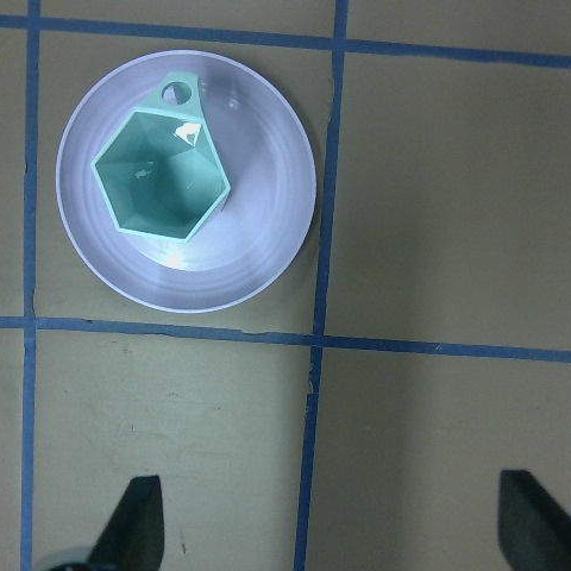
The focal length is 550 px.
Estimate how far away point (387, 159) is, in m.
0.45
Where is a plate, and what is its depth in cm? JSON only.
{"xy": [248, 243], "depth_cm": 45.1}
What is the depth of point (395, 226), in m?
0.45
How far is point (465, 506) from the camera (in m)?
0.48
